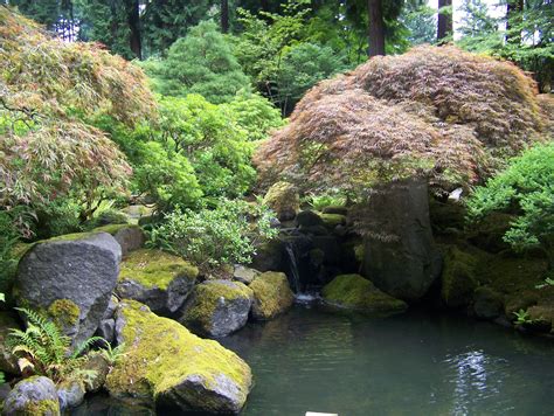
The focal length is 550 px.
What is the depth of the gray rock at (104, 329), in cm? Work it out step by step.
Edges: (111, 317), (111, 343)
Real span: about 32.1 cm
Span in the image = 343 - 317 = 26 px
Distance from the camera = focal length * real span / span in the image = 550 * 32.1 / 26 = 679.0 cm
